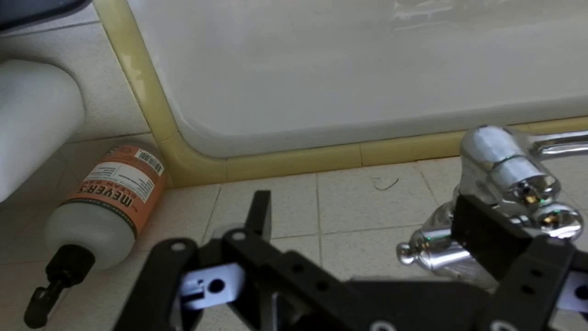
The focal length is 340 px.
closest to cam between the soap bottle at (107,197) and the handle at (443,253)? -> The handle
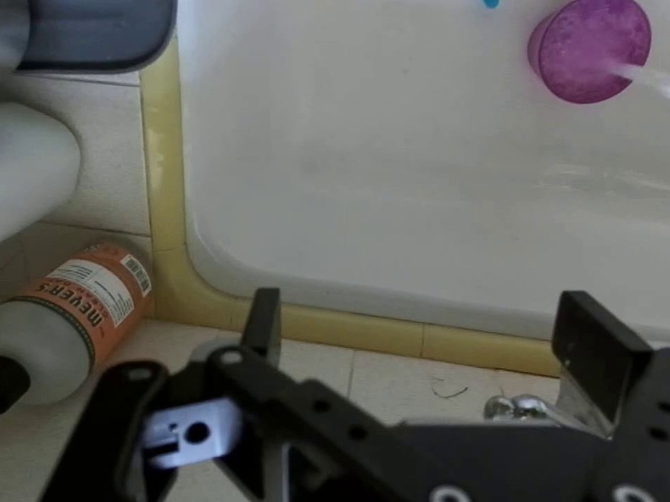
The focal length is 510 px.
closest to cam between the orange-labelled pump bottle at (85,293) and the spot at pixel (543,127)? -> The orange-labelled pump bottle at (85,293)
